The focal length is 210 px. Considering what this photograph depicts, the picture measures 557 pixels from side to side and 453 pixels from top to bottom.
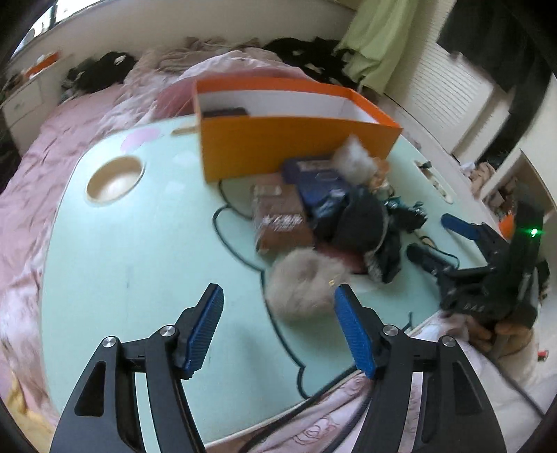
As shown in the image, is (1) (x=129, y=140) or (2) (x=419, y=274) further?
(1) (x=129, y=140)

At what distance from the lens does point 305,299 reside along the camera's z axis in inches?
4.54

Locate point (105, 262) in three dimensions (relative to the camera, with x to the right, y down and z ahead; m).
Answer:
(-0.138, 0.023, 0.130)

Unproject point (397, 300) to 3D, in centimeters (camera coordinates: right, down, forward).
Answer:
(10.2, 5.6, 15.4)

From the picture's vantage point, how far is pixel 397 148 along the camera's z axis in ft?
1.04

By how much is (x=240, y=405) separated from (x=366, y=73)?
1253mm

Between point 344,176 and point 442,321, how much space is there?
167 mm

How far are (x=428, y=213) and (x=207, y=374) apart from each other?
0.29 m

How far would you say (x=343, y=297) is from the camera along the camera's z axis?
0.328 feet

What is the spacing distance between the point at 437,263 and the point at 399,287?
42mm

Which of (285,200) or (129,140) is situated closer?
(285,200)

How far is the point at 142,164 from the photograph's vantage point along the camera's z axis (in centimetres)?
19.6

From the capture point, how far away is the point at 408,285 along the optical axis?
0.16 meters

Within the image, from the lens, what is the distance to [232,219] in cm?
17.4

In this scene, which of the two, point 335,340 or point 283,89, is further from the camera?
point 283,89

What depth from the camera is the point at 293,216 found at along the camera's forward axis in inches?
6.18

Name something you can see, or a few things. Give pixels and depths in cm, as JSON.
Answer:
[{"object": "orange box", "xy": [296, 149], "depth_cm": 19.3}, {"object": "green table", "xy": [139, 261], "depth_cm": 13.7}, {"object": "beige pompom", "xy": [303, 282], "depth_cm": 12.1}]

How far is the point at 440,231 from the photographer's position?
21.4 centimetres
